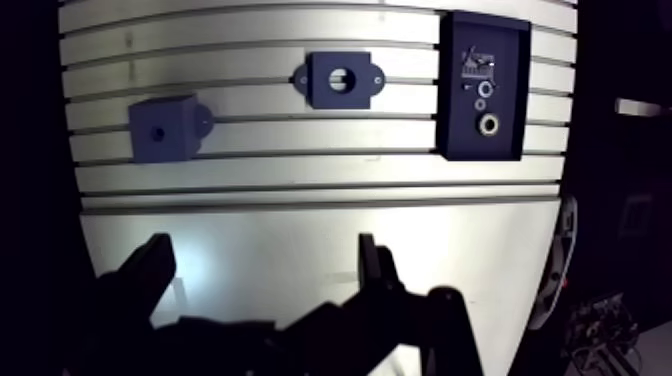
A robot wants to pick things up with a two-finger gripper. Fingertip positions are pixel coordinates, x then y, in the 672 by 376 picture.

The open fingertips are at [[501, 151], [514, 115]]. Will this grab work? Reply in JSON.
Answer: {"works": false, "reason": "misses"}

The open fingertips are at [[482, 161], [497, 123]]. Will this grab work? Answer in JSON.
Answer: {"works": false, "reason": "finger_hits_object"}

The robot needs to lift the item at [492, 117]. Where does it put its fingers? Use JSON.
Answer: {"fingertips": [[479, 142], [493, 105]]}

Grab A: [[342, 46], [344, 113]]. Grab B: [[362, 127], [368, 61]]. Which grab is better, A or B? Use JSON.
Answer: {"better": "A", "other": "finger_hits_object"}

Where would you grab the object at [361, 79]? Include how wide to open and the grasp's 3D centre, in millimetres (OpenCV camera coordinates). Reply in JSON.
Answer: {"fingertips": [[330, 113], [331, 46]], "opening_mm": 90, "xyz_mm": [-1, -154, 483]}

